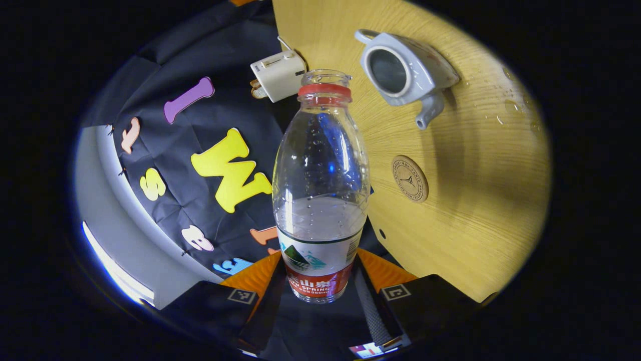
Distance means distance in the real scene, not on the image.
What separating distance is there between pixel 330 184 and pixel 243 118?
661 millimetres

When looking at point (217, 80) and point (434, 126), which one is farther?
point (217, 80)

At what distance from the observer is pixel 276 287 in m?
0.09

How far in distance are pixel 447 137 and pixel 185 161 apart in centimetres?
96.9

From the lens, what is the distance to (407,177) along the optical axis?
0.887 feet

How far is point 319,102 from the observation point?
78 millimetres

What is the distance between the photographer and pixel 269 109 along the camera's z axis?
56.9cm

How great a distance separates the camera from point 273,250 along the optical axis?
776 millimetres

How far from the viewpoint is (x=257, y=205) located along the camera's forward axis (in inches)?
28.11

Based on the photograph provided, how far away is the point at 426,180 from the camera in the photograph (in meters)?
0.21

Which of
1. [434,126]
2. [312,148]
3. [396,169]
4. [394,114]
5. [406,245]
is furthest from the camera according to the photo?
[406,245]

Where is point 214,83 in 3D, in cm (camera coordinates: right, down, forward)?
(-49.8, -54.3, 48.6)

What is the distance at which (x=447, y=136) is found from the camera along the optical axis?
131 mm

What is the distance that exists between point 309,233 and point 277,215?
25 millimetres

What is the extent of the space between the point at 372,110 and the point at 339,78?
21.5cm

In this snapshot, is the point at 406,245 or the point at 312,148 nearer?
the point at 312,148

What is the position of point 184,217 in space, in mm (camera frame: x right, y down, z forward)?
(-820, 225, 690)

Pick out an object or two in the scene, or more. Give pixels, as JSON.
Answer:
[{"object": "water bottle", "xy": [320, 190]}, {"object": "lidless teapot", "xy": [403, 75]}]
